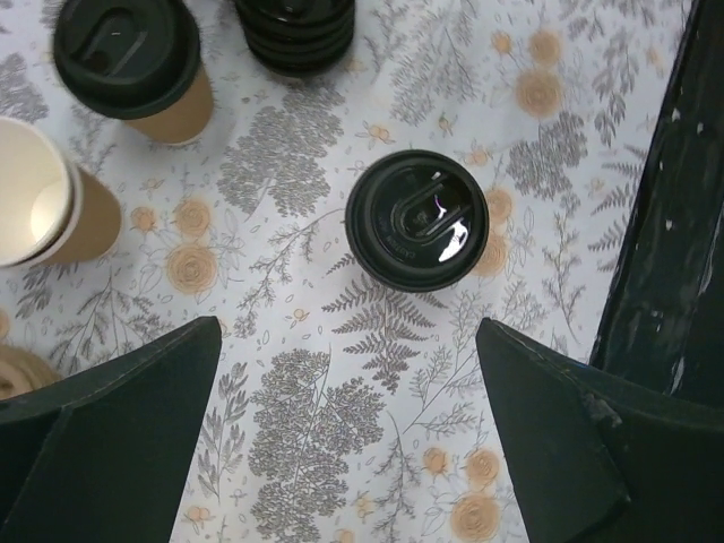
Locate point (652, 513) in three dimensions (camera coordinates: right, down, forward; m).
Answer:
(0.046, 0.036, 0.067)

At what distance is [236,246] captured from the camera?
35.7 cm

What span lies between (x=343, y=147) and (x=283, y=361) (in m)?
0.181

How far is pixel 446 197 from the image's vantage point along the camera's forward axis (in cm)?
26.5

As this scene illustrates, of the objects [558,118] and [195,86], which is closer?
[195,86]

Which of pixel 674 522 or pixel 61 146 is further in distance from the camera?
pixel 61 146

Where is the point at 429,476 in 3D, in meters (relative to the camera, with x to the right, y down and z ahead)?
(0.061, 0.162, 0.355)

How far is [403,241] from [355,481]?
207 mm

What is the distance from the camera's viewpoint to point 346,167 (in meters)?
0.366

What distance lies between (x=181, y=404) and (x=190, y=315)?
24.8 centimetres

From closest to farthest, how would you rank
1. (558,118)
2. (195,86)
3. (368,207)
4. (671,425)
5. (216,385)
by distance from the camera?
1. (671,425)
2. (368,207)
3. (195,86)
4. (216,385)
5. (558,118)

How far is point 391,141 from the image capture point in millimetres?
369

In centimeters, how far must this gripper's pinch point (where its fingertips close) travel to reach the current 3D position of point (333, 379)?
21.6

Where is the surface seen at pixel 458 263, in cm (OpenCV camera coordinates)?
(6.2, -0.7, 26.3)

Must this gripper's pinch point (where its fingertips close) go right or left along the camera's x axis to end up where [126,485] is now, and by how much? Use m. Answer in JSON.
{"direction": "left", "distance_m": 0.045}

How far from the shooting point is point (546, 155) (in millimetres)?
376

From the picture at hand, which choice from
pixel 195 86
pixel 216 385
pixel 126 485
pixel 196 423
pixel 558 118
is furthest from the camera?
pixel 558 118

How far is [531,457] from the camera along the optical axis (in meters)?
0.108

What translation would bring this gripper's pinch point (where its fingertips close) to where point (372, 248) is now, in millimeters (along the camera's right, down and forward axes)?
(13, -34, 109)

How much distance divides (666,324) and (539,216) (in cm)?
14.4

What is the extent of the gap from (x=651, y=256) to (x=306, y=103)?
0.321 meters

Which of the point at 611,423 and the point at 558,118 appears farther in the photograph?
the point at 558,118

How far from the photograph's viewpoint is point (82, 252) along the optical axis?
30.4cm

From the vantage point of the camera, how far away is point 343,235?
0.362m

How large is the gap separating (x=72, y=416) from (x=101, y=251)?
302 mm

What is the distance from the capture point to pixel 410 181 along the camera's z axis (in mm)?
262

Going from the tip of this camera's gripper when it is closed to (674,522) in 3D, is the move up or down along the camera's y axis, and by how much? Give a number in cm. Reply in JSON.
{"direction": "down", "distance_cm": 1.8}
